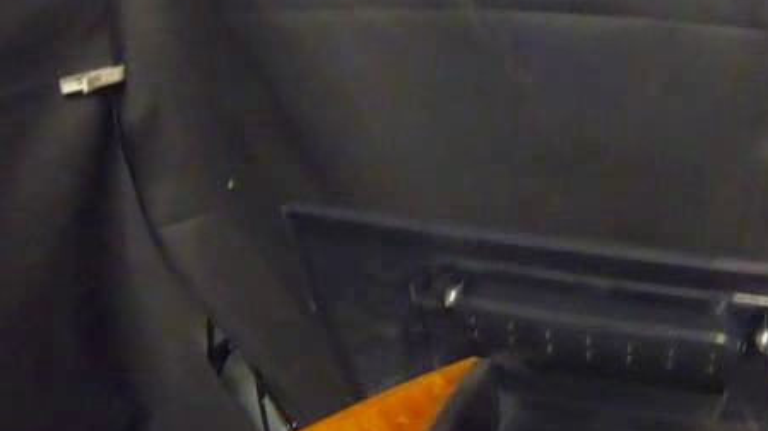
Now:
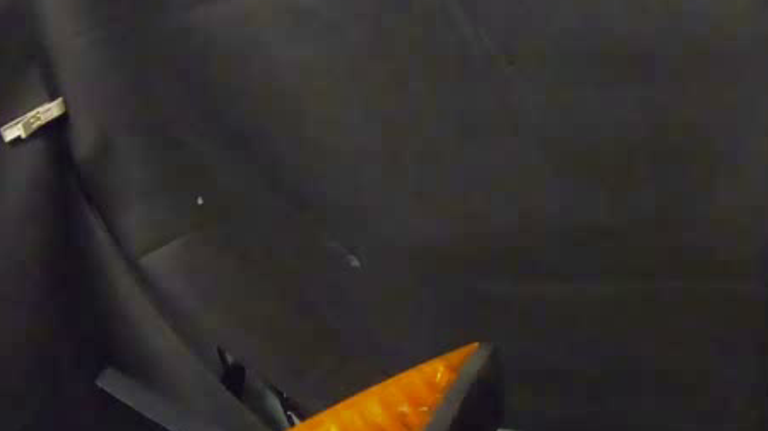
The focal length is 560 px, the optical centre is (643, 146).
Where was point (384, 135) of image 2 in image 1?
[426, 144]
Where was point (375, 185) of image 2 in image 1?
[409, 185]
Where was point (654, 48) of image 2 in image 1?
[656, 98]
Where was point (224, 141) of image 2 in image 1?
[279, 131]
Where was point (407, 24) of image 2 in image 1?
[465, 56]
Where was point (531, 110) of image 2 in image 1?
[552, 137]
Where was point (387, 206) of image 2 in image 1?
[415, 204]
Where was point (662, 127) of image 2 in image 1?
[654, 162]
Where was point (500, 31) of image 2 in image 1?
[539, 71]
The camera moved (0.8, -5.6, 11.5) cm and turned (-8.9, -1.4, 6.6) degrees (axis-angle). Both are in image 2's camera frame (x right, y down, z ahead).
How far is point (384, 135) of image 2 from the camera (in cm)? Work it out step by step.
Match in image 1: (426, 144)
Lens distortion: too large to triangulate
Depth by eye ≈ 47.1 cm
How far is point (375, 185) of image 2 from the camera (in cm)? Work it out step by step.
Match in image 1: (409, 185)
Lens distortion: too large to triangulate
Depth by eye ≈ 49.5 cm
